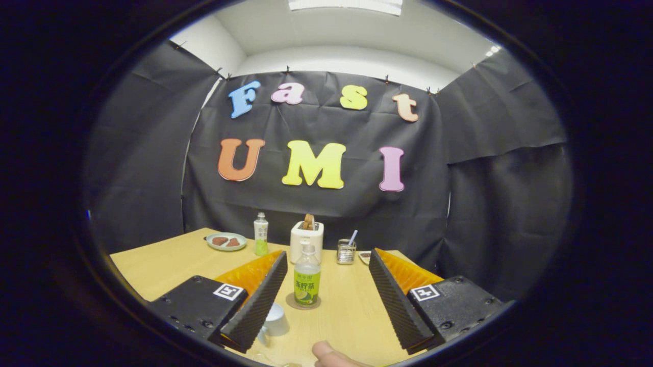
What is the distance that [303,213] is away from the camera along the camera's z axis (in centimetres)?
87.9

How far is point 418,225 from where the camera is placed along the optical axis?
0.89 meters

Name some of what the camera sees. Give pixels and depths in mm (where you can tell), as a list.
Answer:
- white cup (274, 320)
- white toaster (306, 241): 584 mm
- round coaster (307, 307): 305 mm
- plate (226, 241): 634 mm
- wooden table (163, 265)
- small clear bottle (307, 280)

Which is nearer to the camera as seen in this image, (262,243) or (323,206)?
(262,243)

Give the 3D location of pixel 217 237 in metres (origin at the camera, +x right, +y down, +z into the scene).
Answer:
(-0.578, 0.294, 0.645)

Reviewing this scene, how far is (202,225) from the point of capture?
81.6cm

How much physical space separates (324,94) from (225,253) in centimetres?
122.9

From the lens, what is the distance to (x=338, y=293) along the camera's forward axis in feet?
1.28

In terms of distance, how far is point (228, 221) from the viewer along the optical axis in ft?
2.74

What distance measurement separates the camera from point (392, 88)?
3.364 feet

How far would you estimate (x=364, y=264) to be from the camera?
2.086 ft

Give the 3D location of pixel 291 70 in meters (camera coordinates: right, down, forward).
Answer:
(-0.331, -1.122, 0.998)

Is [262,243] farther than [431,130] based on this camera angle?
No

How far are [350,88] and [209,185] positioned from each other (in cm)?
124.1

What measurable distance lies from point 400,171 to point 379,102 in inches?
23.80

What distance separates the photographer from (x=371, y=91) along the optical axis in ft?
3.32

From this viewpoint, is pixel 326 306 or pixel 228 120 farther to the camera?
pixel 228 120

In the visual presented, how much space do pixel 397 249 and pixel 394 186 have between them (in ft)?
1.46
